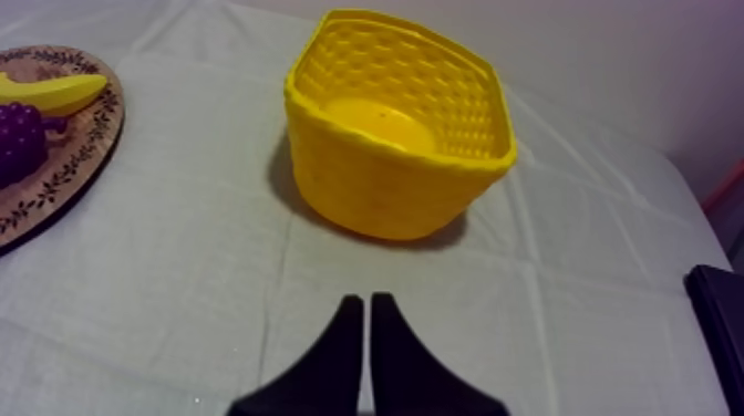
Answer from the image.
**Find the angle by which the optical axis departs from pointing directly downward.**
45°.

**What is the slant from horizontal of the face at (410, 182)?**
83°.

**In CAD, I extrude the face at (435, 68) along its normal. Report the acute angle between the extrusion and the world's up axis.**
82°.

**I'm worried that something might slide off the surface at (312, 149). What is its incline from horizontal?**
77°.

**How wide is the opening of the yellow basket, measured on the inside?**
211 mm.

